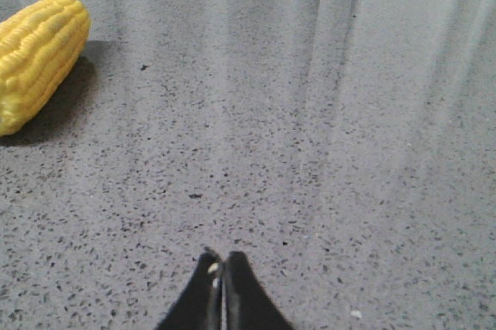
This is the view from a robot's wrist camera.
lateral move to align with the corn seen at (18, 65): left by 10.7 centimeters
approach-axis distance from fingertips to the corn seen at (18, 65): 13.2 centimeters
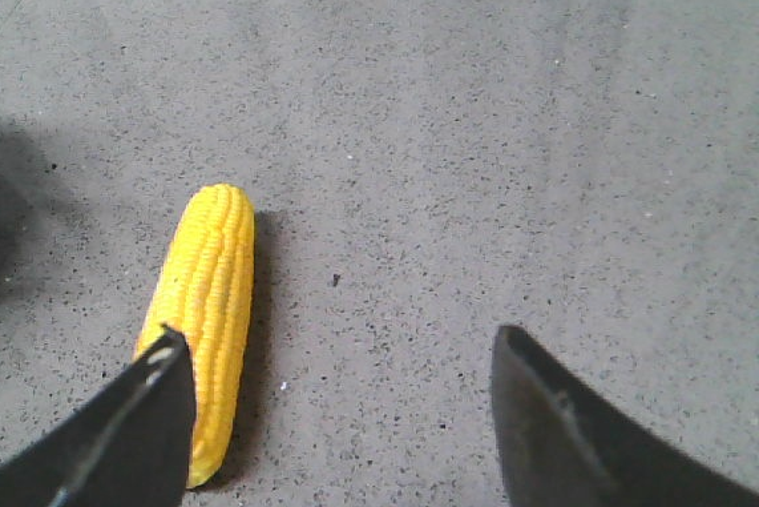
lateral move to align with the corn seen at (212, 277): left by 5.9 centimeters
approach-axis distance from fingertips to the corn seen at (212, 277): 18.1 centimeters
